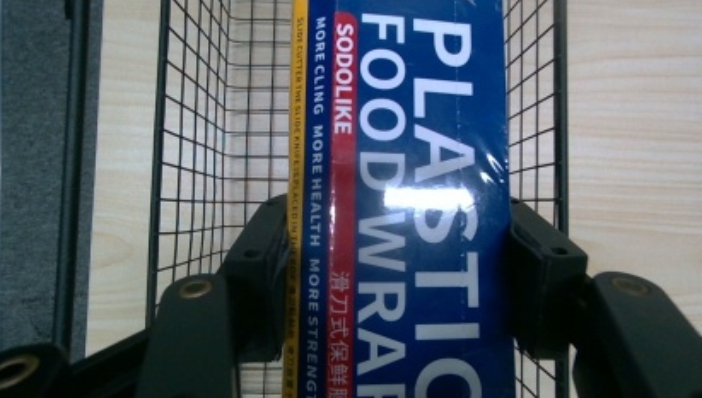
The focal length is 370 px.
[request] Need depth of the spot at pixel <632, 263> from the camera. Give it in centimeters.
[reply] 21
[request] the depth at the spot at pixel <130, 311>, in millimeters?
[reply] 206
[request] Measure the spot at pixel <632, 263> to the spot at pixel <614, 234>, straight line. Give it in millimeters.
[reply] 20
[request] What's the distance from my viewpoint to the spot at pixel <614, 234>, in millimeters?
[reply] 212
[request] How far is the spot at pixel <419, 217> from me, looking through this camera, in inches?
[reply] 3
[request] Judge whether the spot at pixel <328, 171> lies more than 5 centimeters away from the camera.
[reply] Yes.
